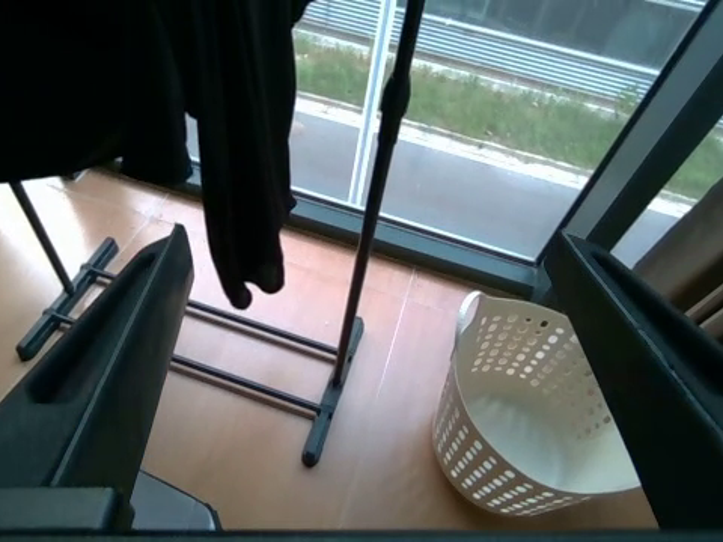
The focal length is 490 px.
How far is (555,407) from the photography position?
1142mm

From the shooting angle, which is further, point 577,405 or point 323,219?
point 323,219

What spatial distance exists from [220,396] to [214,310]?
22.8 centimetres

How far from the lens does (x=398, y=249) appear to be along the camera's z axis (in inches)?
59.11

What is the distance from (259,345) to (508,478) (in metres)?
0.671

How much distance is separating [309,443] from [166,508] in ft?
1.291

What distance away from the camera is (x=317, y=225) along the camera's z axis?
151.5cm

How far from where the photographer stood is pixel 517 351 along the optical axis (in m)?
1.153

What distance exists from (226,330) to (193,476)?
1.208 feet

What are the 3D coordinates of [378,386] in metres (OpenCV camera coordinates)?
(0.039, 0.294, 1.246)

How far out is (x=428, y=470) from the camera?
1.132 m

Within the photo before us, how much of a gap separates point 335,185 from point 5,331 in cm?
99.3

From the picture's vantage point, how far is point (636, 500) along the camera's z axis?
110.1 centimetres

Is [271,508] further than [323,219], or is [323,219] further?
[323,219]

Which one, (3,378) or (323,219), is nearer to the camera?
(3,378)

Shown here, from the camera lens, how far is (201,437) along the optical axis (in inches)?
43.06

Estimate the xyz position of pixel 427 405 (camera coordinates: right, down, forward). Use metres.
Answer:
(0.160, 0.338, 1.231)

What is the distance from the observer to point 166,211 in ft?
4.995

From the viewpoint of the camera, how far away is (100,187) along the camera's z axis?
60.82 inches

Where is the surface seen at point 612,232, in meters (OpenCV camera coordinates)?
(0.565, -0.087, 1.134)

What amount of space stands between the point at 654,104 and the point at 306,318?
91.2cm
